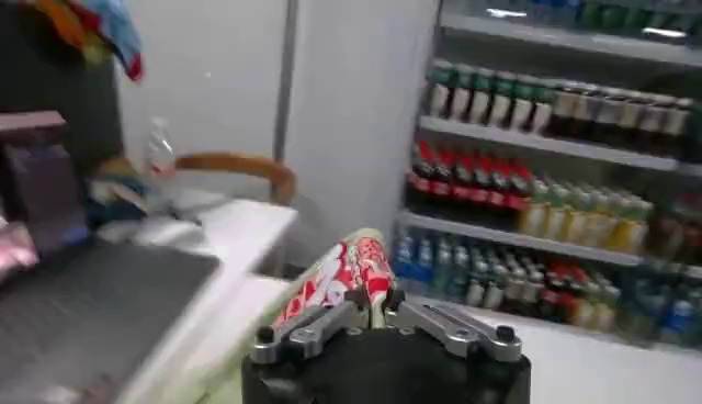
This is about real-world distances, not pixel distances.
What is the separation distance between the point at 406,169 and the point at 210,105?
1.25 metres

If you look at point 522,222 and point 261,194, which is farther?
point 261,194

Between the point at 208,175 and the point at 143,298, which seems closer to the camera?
the point at 143,298

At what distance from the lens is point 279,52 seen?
1.82 m

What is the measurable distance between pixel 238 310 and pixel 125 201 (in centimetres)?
45.3

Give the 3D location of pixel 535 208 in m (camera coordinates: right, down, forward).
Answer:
(0.675, 0.005, 1.324)

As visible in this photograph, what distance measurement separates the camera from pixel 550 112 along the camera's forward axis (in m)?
1.25

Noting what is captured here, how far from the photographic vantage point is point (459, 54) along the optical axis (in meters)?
1.49

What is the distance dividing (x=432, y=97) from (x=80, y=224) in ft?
3.61

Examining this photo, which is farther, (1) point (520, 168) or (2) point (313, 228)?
(2) point (313, 228)

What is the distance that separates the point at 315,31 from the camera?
5.828ft

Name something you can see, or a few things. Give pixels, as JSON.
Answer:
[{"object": "checked cloth", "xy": [336, 280]}]

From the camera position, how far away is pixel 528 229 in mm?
1349

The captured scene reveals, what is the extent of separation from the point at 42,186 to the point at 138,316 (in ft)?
0.89

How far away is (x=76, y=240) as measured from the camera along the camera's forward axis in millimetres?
653

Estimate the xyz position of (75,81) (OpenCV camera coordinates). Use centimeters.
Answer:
(-58.4, -26.3, 75.6)

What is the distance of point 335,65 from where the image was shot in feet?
5.92

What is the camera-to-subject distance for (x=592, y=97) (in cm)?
123.7
